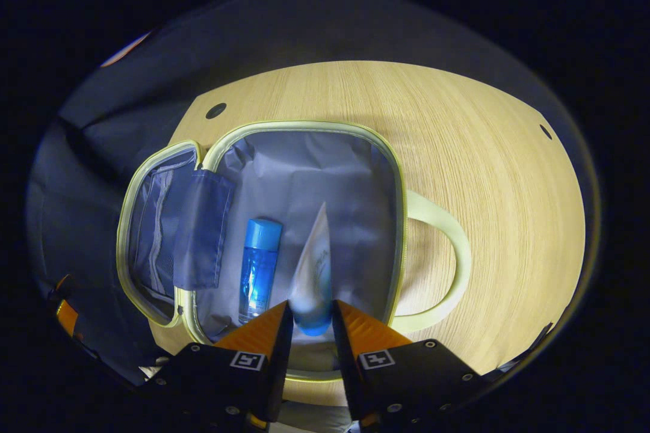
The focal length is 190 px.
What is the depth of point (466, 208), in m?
0.19
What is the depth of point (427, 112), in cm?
22.1
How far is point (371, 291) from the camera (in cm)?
16.9
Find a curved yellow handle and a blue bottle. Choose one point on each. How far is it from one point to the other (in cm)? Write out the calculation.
Curved yellow handle: pixel (425, 211), depth ≈ 14.3 cm
Blue bottle: pixel (262, 238), depth ≈ 19.2 cm
Offset in the image plane ≈ 15.0 cm
Depth offset = 19.2 − 14.3 = 4.9 cm
Distance = √(offset in the image plane² + depth offset²) = √(15.0² + 4.9²) = 15.8 cm
